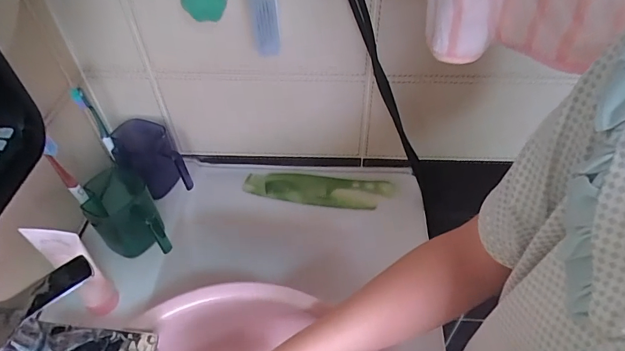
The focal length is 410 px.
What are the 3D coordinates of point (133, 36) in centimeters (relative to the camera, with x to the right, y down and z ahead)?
(-23.5, -18.2, 55.6)

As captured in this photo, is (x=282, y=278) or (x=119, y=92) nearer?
(x=119, y=92)

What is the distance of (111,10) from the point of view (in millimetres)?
536

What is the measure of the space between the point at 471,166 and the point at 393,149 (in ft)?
0.443

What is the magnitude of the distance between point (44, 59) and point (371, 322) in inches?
20.10

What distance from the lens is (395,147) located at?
2.177 ft

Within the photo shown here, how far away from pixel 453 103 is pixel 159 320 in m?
0.462

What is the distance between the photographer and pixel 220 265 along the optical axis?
27.48 inches

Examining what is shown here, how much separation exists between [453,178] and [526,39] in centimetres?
41.6

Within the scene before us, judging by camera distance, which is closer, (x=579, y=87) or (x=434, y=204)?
(x=579, y=87)

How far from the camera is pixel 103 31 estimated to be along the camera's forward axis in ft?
1.830

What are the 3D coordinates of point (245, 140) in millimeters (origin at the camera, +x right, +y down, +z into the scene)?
(-108, -56, 671)

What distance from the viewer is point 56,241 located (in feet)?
1.426

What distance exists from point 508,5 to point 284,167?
0.459m

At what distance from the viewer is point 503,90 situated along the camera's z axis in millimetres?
562

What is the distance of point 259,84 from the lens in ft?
1.929

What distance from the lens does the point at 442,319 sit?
376mm

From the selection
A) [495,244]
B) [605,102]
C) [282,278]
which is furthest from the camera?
[282,278]

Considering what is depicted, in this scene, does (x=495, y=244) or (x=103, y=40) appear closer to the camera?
(x=495, y=244)

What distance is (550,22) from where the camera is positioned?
29.2cm

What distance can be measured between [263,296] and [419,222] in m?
0.318

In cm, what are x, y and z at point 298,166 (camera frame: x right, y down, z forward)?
(-2.3, -1.4, 70.0)

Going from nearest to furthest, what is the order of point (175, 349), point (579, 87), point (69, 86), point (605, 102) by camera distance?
point (605, 102) → point (579, 87) → point (175, 349) → point (69, 86)
